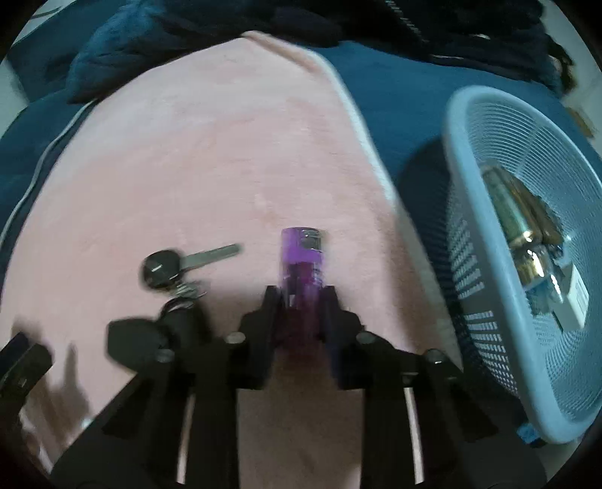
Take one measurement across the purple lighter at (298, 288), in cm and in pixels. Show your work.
Physical size ≈ 1.9 cm
Edge pixels: (282, 288), (320, 289)
Size in pixels = √((320 - 282)² + (289 - 288)²) = 38 px
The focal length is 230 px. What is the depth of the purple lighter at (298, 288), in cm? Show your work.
Distance = focal length × physical size / size in pixels = 230 × 1.9 / 38 = 11.5 cm
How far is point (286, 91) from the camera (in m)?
0.186
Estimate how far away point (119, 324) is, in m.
0.111
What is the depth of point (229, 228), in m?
0.135
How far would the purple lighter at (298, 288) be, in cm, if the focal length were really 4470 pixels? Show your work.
Distance = focal length × physical size / size in pixels = 4470 × 1.9 / 38 = 223.5 cm
